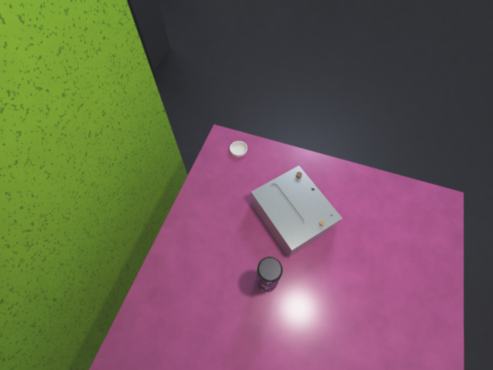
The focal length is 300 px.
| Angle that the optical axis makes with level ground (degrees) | 61 |
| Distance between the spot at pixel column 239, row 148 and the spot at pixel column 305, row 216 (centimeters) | 31.1 |
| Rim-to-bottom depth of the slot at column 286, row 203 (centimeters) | 0.4 |
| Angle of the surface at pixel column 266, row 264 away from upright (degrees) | 90 |
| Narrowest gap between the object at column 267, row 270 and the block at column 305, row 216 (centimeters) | 5.5 |
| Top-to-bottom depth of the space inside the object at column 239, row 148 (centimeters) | 1.1 |
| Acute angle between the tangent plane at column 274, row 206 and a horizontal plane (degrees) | 0 |
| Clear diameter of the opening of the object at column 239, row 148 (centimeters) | 4.9 |
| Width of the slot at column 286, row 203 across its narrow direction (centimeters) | 2.4 |
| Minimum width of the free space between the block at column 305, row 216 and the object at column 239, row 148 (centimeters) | 14.4 |
